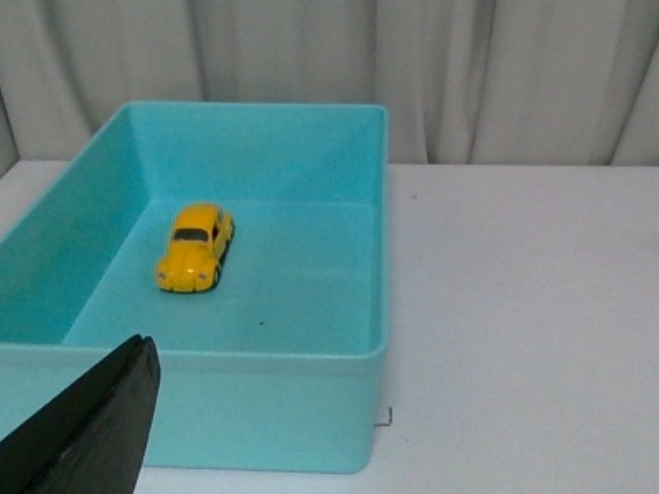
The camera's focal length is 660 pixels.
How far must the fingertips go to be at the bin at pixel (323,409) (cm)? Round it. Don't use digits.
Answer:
twenty-five centimetres
